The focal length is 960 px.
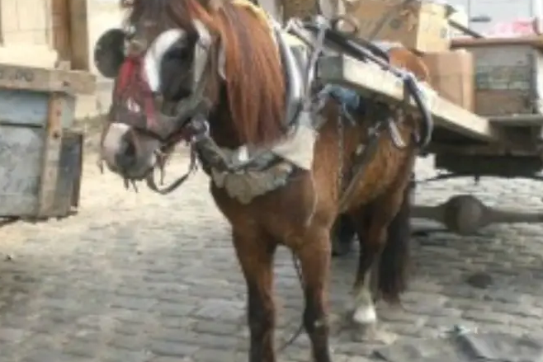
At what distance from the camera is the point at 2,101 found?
5.44 meters

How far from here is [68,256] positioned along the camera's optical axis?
23.8ft

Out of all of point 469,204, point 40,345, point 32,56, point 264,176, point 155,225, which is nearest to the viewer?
point 264,176

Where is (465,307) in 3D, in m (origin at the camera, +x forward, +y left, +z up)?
(5.76, -1.16, -0.76)

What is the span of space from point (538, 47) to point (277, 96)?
2.51 metres

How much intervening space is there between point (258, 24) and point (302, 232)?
0.87 meters

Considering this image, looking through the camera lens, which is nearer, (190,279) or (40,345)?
(40,345)

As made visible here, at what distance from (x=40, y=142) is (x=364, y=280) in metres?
2.02

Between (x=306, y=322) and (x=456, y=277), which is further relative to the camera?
(x=456, y=277)

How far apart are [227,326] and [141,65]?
258 cm

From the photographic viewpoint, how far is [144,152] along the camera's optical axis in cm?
325

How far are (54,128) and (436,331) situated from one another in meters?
2.47

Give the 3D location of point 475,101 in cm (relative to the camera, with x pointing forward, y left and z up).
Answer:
(585, -124, 48)

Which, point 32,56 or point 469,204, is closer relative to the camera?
point 469,204

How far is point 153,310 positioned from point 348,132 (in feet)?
6.71

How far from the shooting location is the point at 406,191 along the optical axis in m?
5.85

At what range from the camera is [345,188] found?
4490 millimetres

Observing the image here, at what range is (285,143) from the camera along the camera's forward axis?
3791 mm

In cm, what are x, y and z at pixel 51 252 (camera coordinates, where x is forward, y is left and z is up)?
(738, 169, -55)

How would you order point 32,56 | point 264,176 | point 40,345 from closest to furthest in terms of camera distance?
point 264,176
point 40,345
point 32,56

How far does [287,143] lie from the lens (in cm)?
380

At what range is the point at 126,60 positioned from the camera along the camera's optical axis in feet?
10.8

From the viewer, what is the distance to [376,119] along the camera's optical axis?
4665 millimetres
